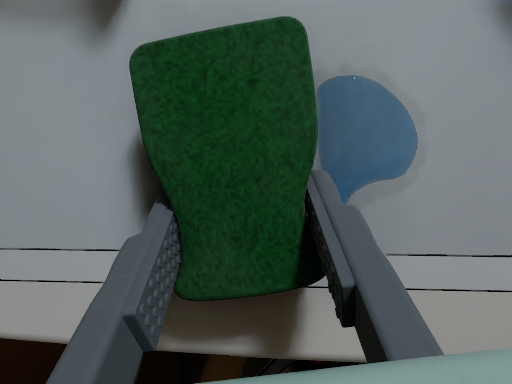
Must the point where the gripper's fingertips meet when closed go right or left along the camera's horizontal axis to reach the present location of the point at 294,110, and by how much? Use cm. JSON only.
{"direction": "right", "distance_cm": 1.9}

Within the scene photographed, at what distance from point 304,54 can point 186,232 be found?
75 mm

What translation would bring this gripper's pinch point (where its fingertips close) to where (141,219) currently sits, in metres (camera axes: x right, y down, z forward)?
(-0.048, 0.016, 0.005)

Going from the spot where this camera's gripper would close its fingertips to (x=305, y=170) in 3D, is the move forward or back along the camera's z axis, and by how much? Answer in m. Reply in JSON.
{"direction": "back", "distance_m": 0.030}

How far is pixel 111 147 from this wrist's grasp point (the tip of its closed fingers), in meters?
0.07

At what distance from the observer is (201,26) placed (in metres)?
0.14

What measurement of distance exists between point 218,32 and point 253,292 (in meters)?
0.09

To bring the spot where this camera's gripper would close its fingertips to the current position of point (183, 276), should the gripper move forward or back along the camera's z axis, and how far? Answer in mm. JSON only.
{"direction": "back", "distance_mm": 29}

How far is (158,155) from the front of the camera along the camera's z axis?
0.351 feet

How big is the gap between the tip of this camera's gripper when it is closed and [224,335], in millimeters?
69

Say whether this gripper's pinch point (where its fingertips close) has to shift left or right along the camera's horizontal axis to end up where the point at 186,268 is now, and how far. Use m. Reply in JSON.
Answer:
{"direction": "left", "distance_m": 0.019}

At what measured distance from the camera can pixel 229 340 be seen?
136 mm

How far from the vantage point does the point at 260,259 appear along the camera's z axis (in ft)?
0.34

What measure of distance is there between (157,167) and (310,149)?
0.179 ft

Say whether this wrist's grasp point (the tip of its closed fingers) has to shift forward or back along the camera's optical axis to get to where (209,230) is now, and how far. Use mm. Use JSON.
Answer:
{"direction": "back", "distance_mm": 30}

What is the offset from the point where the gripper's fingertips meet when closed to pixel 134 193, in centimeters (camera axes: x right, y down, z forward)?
(-5.2, 0.3, 0.5)

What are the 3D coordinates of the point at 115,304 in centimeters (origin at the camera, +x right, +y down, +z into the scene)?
(-3.4, 2.8, 7.3)

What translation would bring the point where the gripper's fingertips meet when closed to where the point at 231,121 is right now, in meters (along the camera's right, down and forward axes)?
(-0.003, -0.022, -0.030)

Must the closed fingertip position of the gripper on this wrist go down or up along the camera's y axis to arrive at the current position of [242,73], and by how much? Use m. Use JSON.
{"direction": "up", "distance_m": 0.039}

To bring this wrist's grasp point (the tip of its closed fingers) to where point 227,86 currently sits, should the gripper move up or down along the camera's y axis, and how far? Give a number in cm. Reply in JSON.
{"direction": "up", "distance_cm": 3.4}
